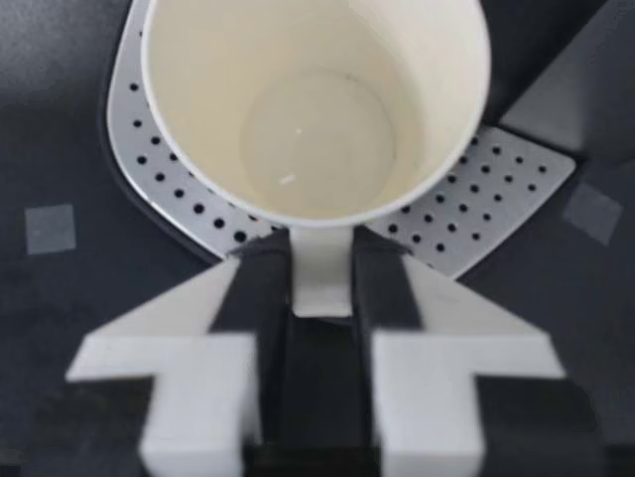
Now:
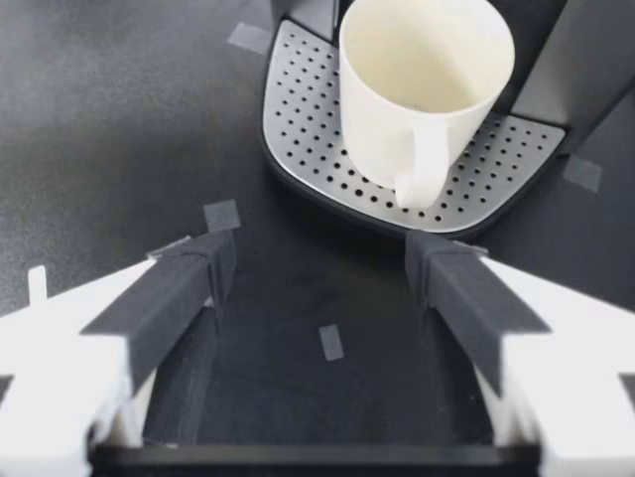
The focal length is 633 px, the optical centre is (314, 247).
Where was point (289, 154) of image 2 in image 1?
[141, 161]
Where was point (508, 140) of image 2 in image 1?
[486, 170]
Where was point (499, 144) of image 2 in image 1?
[471, 176]
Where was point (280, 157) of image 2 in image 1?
[125, 163]
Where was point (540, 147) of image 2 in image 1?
[533, 187]
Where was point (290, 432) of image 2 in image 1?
out of view
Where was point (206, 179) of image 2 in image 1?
[35, 170]
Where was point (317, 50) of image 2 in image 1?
out of view
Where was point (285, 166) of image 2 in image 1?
[131, 182]
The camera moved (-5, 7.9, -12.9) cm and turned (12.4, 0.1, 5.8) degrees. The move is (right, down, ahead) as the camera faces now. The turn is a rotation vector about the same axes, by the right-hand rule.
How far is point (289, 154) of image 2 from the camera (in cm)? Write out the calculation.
Match in image 1: (141, 161)
Lens distortion: small
Without the rotation = (141, 161) rotated by (-12.4, -0.1, -5.8) degrees = (139, 316)
Shift in y = 316 − 154 = 162 px
Pixels from centre = 316 − 247 = 69 px
Depth = (focal length × move down − pixels from centre × move ahead) ÷ shift = (633 × 7.9 − 69 × (-12.9)) ÷ 162 = (5000.7 − (-890.1)) ÷ 162 = 5890.8 ÷ 162 = 36.4 cm
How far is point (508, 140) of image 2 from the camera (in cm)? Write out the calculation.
Match in image 1: (486, 170)
Lens distortion: small
Without the rotation = (486, 170) rotated by (-12.4, -0.1, -5.8) degrees = (482, 290)
Shift in y = 290 − 140 = 150 px
Pixels from centre = 290 − 247 = 43 px
Depth = (focal length × move down − pixels from centre × move ahead) ÷ shift = (633 × 7.9 − 43 × (-12.9)) ÷ 150 = (5000.7 − (-554.7)) ÷ 150 = 5555.4 ÷ 150 = 37.0 cm
